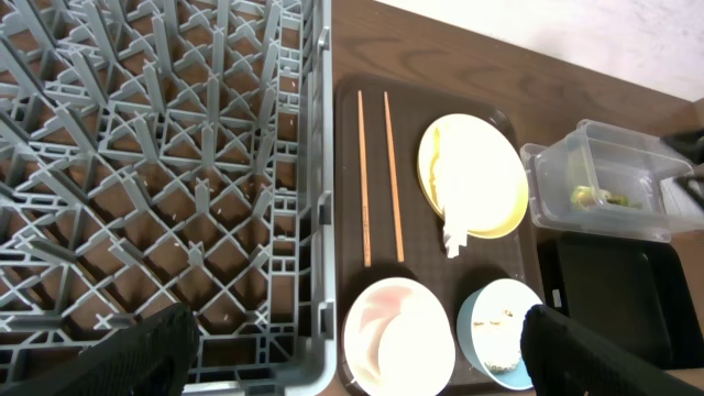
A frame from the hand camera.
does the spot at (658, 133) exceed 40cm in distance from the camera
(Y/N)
Y
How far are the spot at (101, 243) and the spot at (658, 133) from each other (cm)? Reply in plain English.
The distance separating the spot at (101, 243) and the spot at (658, 133) is roughly 98.5cm.
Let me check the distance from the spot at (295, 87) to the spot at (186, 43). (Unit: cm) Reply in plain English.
In the real scene, the spot at (295, 87) and the spot at (186, 43) are separated by 13.0cm, point to point.
